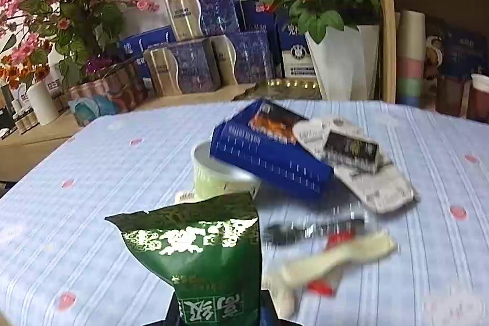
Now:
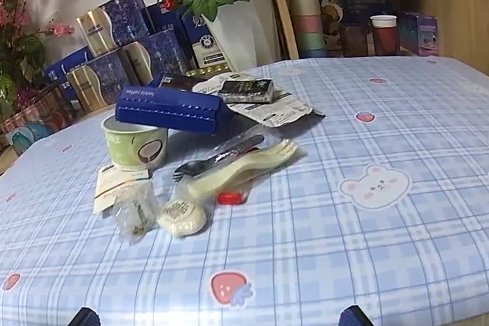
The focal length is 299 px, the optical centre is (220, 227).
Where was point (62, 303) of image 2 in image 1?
out of view
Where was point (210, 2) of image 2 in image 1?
[320, 22]
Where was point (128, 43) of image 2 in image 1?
[216, 35]
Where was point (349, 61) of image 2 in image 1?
[444, 120]
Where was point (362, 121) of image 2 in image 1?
[454, 217]
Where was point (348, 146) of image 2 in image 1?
[439, 250]
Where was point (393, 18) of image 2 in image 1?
out of view
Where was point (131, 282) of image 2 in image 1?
out of view
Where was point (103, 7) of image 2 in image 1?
out of view
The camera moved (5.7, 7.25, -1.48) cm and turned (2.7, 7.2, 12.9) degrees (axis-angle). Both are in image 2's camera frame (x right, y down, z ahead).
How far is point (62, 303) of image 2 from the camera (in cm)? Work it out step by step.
Match in image 1: out of view, so can't triangulate
Depth by eye ~ 23.2 cm
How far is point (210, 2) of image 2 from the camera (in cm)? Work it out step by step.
Match in image 1: (320, 22)
Lens distortion: too large to triangulate
Depth by eye ~ 45.1 cm
